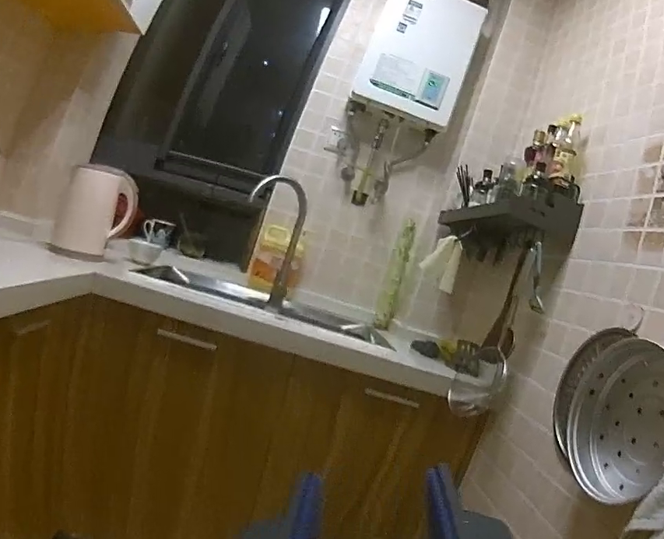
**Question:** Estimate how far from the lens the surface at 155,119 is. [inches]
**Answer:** 64 inches.

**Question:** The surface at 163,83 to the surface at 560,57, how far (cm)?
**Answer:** 138 centimeters.

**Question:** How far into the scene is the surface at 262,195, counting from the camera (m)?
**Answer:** 1.61 meters.

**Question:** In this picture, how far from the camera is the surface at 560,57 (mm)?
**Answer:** 1372 millimeters.

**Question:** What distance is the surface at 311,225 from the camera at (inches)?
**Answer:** 65 inches.

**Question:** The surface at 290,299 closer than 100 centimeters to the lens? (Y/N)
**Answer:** N.

